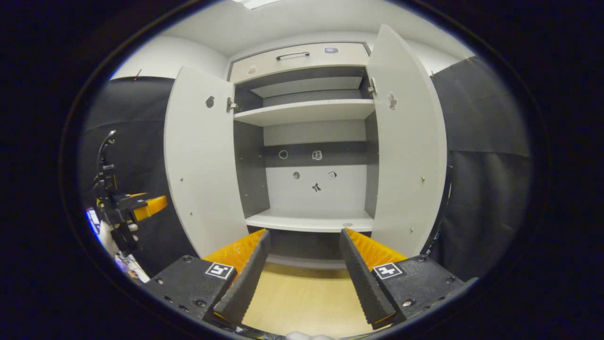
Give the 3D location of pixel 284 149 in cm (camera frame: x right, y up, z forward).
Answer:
(-5.3, 7.9, 42.3)

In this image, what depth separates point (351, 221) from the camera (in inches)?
12.92

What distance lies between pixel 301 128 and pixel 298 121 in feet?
0.090

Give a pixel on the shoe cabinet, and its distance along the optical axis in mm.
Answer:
[309,111], 291 mm

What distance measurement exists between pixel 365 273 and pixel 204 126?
30.7cm

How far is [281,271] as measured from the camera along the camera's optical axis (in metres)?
0.391

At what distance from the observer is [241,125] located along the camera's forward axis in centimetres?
31.9

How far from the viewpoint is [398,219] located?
6.25 inches

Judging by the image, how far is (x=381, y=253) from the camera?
3.36 inches

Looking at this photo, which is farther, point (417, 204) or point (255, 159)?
point (255, 159)

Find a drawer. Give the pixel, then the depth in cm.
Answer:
(297, 59), 21.5 cm

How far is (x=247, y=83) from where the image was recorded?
276mm

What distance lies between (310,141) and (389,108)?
0.850 feet

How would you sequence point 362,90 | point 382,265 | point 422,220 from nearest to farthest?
point 382,265 < point 422,220 < point 362,90

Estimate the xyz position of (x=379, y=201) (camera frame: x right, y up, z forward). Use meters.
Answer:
(0.137, -0.057, 0.243)

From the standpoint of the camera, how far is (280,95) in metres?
0.387

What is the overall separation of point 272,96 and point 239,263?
0.458 m

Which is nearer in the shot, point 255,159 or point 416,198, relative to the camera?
point 416,198

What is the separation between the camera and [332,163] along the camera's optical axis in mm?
410
